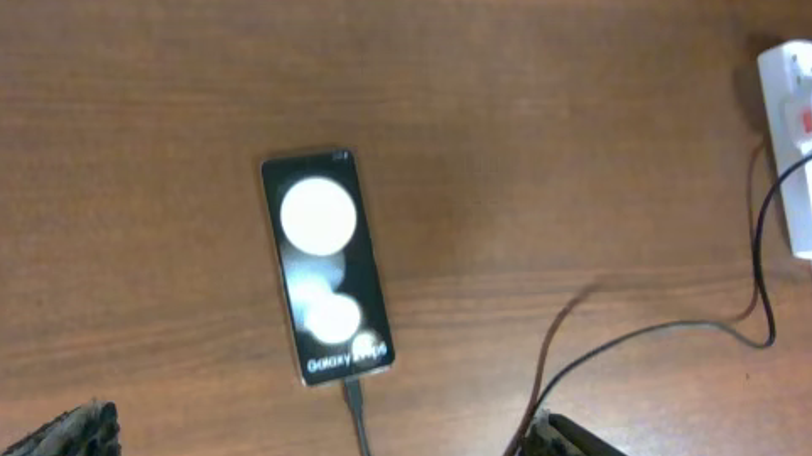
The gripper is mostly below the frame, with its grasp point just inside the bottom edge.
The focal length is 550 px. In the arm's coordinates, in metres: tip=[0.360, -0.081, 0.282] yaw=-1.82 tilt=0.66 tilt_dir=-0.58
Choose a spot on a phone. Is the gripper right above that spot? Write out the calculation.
Phone: at (340, 326)
Spot straight below the gripper: (224, 361)
Error right in the picture ≈ 0.080 m
Error up in the picture ≈ 0.026 m
Picture right, in the arm's axes = (cos(yaw), sin(yaw)) = (cos(-1.82), sin(-1.82)) = (-0.247, -0.969)
Picture up, in the arm's axes = (-sin(yaw), cos(yaw)) = (0.969, -0.247)
Move = error right × picture right + error up × picture up = 0.080 × (-0.247, -0.969) + 0.026 × (0.969, -0.247) = (0.005, -0.084) m
Target = tip + move = (0.360, -0.081) + (0.005, -0.084) = (0.365, -0.165) m
Length of the move = √(0.005² + (-0.084)²) = 0.084 m
Lined up (within 0.02 m)? 0.084 ≥ 0.02, so no
